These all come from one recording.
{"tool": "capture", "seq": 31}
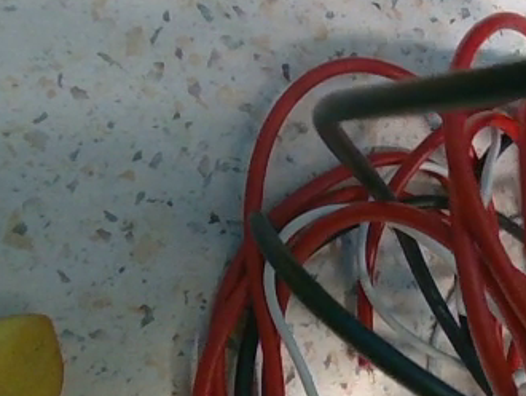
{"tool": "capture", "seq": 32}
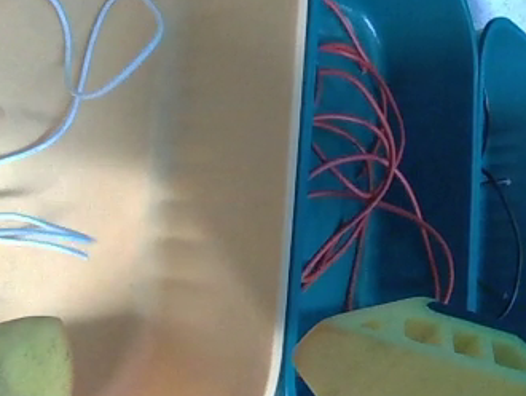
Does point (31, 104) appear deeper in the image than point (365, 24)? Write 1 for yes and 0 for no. 0
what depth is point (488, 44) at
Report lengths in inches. The z-distance from the camera to point (488, 44) is 14.5 inches.
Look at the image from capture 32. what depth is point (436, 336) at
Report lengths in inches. Measured from the camera, point (436, 336) is 6.4 inches away.
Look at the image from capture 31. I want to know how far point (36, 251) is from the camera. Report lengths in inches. Point (36, 251) sits 4.1 inches from the camera.
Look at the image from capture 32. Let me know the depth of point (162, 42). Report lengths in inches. From the lens, point (162, 42) is about 10.2 inches away.
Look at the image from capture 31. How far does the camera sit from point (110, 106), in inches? The camera sees point (110, 106) at a depth of 4.2 inches.
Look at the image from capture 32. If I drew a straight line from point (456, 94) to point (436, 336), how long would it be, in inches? A straight line from point (456, 94) to point (436, 336) would be 9.1 inches long.
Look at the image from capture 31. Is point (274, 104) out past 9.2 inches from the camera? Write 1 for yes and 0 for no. 0
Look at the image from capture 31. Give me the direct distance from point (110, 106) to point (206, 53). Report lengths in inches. As the crow flies, point (110, 106) to point (206, 53) is 0.8 inches.
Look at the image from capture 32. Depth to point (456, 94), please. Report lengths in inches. Along the camera's viewing axis, point (456, 94) is 14.2 inches out.
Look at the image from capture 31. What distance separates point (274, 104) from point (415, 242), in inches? As the crow flies, point (274, 104) to point (415, 242) is 1.7 inches.
